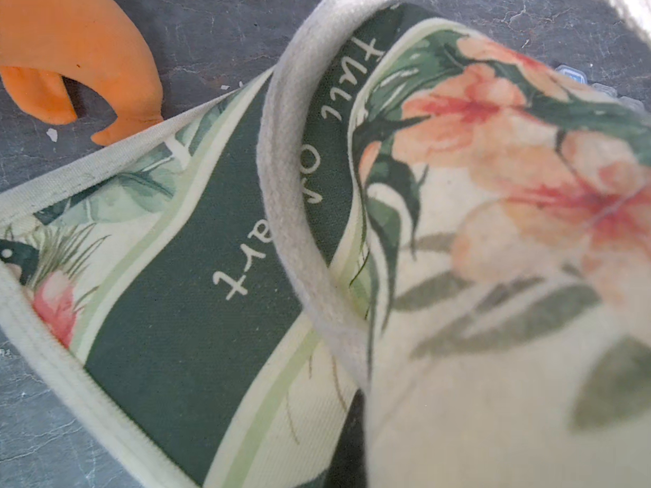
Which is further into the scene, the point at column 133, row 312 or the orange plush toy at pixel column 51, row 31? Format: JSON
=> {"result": "orange plush toy at pixel column 51, row 31"}
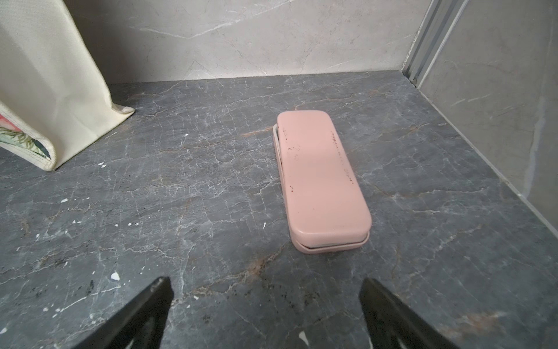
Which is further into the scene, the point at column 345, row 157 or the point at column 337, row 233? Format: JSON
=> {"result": "point at column 345, row 157"}
